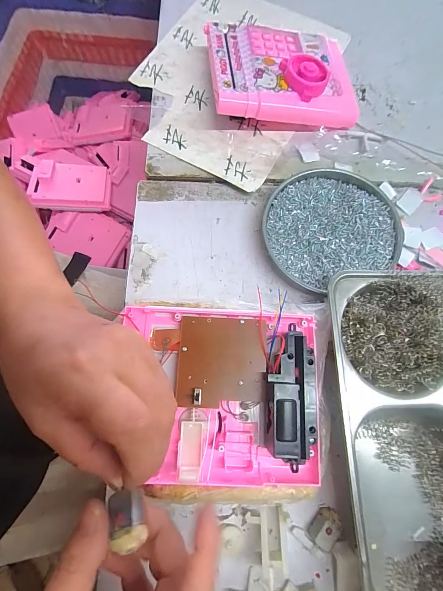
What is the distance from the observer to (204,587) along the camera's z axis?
139mm

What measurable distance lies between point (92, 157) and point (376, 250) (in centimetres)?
81.4

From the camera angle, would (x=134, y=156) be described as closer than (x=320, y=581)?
No

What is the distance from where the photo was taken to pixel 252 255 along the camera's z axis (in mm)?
322

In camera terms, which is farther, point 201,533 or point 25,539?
point 25,539

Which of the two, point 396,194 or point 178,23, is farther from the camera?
point 178,23

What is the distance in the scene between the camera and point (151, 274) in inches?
12.32

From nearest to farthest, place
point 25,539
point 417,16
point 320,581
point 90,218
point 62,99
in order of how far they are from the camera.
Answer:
point 320,581
point 25,539
point 417,16
point 90,218
point 62,99

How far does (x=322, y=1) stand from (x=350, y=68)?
5.64 inches

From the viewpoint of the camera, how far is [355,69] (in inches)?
15.04

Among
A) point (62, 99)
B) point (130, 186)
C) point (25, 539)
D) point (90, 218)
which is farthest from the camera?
point (62, 99)

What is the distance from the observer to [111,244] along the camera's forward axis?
0.693 metres

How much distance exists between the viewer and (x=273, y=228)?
31.5cm

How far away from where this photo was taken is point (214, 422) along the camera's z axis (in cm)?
24.9

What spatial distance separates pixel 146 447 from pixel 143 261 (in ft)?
0.691

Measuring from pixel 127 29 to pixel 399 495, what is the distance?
3.932 feet

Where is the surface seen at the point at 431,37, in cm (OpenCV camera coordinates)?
(27.6, -34.0, 40.1)

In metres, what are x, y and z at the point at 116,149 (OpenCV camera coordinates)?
(-0.287, -0.397, 0.828)

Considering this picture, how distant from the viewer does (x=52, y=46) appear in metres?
0.958

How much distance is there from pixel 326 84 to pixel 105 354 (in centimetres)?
35.0

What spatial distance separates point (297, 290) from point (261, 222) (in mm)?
84

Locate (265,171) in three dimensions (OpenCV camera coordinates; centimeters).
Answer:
(4.8, -13.6, 33.6)

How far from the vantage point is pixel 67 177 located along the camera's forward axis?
2.182 ft
